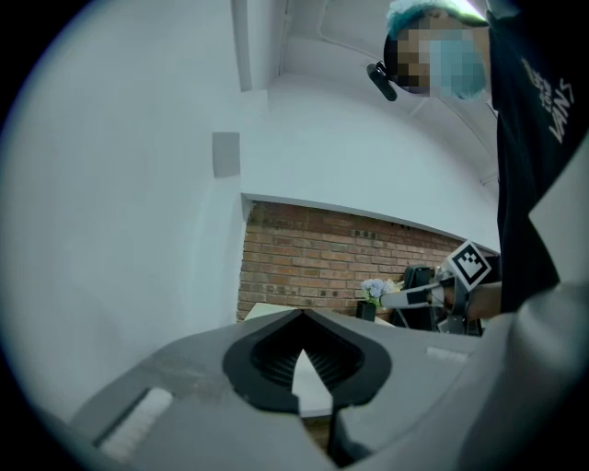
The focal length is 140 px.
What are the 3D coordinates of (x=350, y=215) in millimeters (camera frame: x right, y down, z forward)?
(361, -153, 908)

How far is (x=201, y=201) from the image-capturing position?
0.55 meters

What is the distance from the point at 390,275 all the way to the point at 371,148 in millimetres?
923

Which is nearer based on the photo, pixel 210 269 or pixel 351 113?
pixel 210 269

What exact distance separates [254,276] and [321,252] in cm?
42.6

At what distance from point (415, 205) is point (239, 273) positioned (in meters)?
1.27

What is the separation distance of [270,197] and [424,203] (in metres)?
1.13

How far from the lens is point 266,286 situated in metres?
0.77

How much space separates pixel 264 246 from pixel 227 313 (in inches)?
16.63

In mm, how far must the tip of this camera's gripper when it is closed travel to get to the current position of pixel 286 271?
706

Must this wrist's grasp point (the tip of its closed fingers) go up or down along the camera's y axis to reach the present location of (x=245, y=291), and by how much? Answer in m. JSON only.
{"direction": "down", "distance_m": 0.254}

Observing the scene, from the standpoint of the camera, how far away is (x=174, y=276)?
1.322 ft

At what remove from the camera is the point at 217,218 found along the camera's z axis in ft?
2.00

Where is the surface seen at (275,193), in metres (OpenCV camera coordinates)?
(-0.114, -0.235, 0.709)

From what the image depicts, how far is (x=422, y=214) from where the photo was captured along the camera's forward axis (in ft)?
2.68

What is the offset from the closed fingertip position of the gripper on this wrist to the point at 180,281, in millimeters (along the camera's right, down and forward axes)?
(-463, 119, 329)

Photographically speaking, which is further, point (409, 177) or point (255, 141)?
point (409, 177)

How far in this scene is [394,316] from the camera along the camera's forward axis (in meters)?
0.78

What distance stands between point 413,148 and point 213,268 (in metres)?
1.75

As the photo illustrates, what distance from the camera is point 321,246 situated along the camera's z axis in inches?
33.51

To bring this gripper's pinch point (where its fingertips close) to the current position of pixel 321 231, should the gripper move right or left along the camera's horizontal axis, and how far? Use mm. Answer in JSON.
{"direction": "right", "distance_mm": 146}

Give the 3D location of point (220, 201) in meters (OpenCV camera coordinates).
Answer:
(-0.380, -0.180, 0.626)

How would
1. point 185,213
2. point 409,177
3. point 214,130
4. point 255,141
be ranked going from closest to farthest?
point 185,213
point 214,130
point 255,141
point 409,177

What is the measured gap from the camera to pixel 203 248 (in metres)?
0.57

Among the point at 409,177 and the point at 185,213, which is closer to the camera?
the point at 185,213

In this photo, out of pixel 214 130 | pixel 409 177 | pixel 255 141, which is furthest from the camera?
pixel 409 177

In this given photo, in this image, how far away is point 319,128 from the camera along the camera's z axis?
2.666 ft
